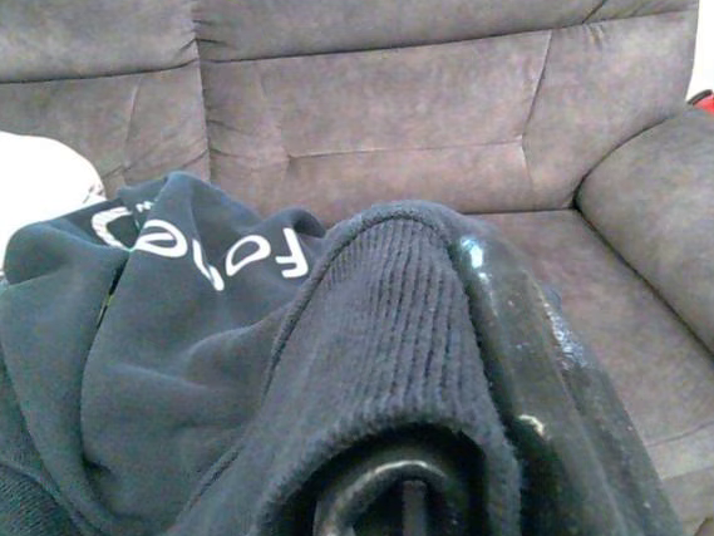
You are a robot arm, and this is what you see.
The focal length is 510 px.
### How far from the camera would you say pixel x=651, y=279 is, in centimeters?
70 centimeters

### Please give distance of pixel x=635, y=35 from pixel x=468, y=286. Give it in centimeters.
98 centimeters

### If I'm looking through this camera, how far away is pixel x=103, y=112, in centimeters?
89 centimeters

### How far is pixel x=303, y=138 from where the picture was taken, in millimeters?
889 millimeters

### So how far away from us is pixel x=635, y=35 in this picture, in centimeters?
85 centimeters

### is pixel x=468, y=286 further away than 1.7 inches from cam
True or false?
true

